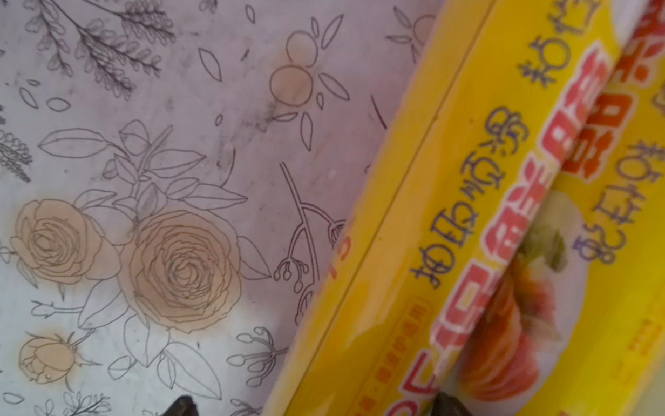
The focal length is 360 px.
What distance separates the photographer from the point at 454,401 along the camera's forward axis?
90 millimetres

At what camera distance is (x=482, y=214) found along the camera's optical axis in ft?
0.249

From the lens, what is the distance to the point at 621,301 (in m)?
0.081

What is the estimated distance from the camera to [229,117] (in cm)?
10.5

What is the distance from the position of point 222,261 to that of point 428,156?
0.073m

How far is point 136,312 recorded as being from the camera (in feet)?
0.383

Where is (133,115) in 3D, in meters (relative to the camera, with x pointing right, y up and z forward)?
(-0.059, 0.025, 0.104)

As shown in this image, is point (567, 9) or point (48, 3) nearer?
point (567, 9)

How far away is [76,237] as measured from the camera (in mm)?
111

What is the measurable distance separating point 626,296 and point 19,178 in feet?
0.534

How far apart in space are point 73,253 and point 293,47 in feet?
0.297

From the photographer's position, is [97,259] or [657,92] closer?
[657,92]

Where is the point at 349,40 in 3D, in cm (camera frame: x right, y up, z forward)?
(0.5, 4.4, 10.2)

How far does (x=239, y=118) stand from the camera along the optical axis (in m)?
0.106

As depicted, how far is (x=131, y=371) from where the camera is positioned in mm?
121

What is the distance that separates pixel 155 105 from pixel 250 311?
0.217ft

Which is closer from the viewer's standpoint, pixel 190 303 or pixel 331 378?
pixel 331 378
